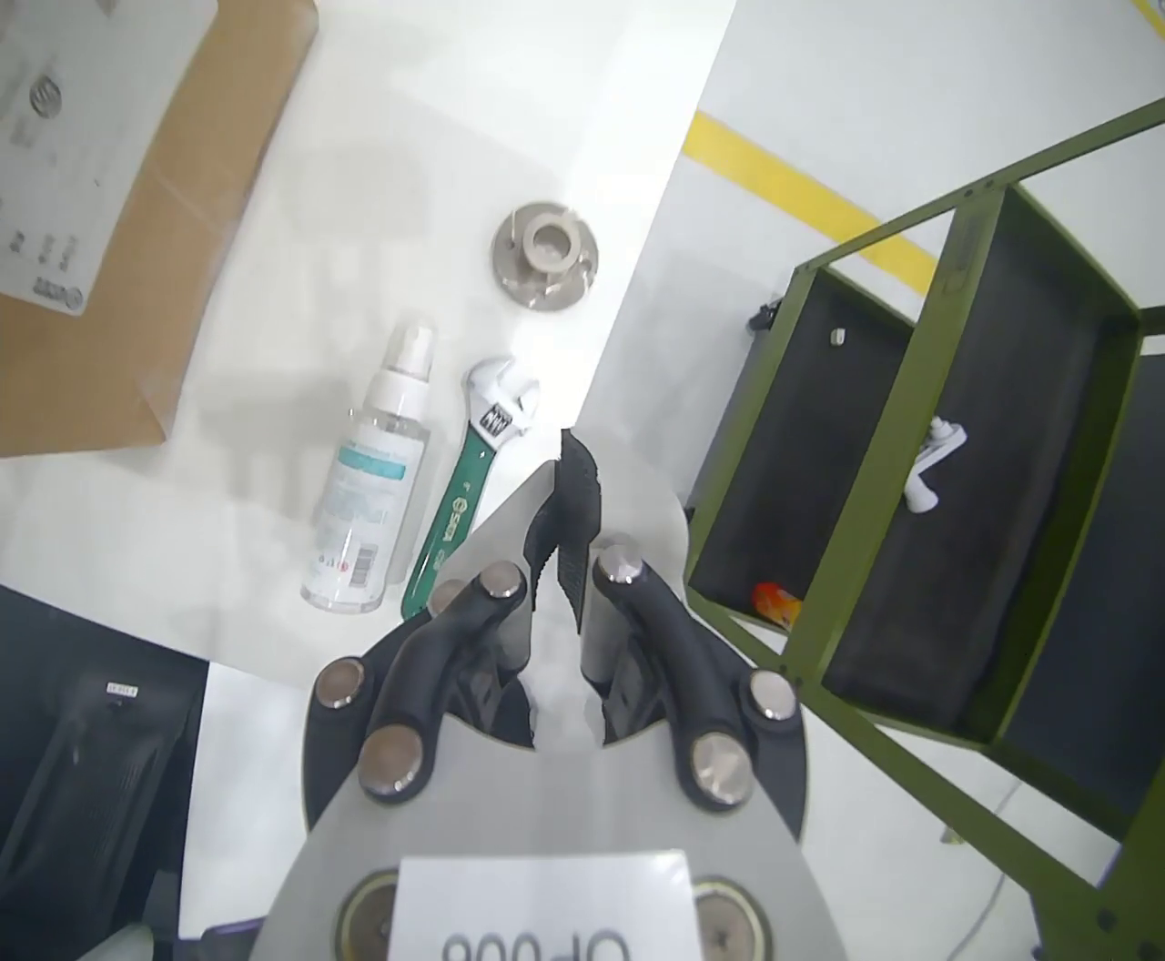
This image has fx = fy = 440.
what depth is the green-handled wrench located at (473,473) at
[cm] Somewhere near 23.4 centimeters.
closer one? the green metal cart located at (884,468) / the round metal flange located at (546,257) Closer: the round metal flange
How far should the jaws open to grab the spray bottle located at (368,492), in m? 0.037 meters, roughly.
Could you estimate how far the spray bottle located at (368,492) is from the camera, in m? It's roughly 0.199 meters from the lens.
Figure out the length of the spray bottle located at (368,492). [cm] 14.1 centimeters or so.
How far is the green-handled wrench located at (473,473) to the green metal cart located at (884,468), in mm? Straight line: 484 millimeters.
